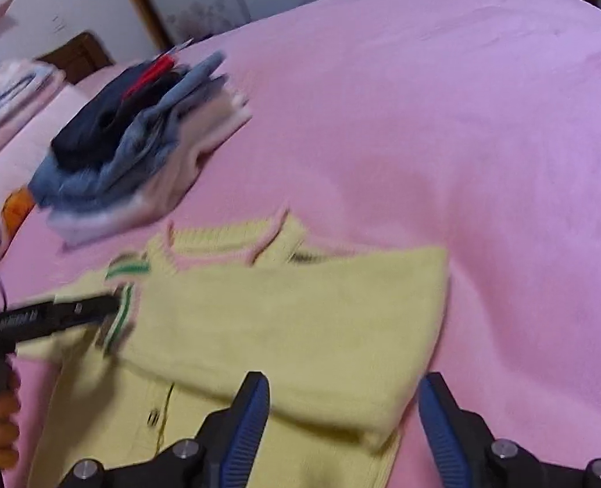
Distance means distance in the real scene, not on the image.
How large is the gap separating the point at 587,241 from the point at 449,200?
0.361 ft

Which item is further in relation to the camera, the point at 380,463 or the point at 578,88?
the point at 578,88

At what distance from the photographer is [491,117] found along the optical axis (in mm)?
305

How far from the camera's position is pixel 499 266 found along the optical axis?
20.0 centimetres

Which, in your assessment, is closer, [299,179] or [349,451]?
[349,451]

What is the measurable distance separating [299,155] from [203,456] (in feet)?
1.097

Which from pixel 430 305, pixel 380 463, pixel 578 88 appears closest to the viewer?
pixel 380 463

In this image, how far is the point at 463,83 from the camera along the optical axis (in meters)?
0.367

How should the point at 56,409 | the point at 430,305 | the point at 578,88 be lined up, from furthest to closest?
the point at 578,88
the point at 56,409
the point at 430,305

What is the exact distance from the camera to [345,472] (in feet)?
0.492

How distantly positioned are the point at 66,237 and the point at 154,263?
0.291 meters

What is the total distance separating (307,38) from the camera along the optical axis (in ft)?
2.494

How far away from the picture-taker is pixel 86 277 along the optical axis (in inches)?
14.61

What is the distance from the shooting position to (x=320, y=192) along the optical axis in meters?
0.315

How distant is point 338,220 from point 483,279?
124 millimetres

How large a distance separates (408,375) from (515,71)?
0.406 m

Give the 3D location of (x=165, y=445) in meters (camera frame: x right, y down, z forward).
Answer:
(-0.093, 0.127, 0.195)

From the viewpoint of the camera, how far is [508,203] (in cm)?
22.9

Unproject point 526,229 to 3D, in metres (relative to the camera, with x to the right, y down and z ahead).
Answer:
(0.152, -0.014, 0.208)

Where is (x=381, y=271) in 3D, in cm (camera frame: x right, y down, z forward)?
(4.9, 1.7, 21.6)

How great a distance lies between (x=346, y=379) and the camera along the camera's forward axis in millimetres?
172

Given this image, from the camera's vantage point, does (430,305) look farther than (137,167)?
No

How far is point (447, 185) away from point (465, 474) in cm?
24.1
